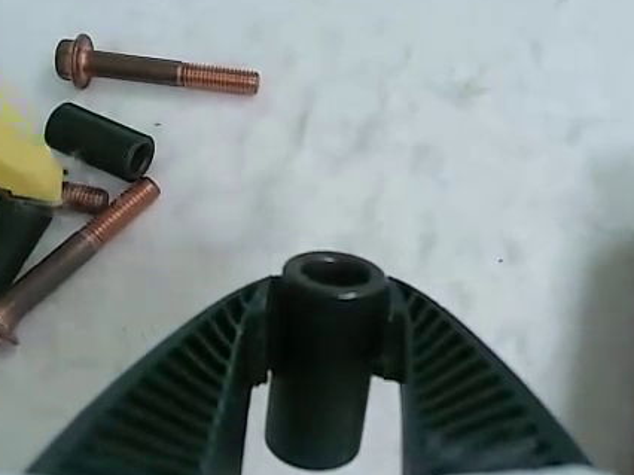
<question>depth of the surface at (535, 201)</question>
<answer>240 millimetres</answer>
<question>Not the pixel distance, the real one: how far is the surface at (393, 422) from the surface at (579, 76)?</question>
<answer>152 millimetres</answer>
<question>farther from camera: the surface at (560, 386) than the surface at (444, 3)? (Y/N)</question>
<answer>N</answer>
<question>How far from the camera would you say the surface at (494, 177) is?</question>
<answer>244 millimetres</answer>
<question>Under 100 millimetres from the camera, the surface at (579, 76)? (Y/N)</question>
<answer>N</answer>
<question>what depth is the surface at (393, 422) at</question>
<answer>216 millimetres</answer>
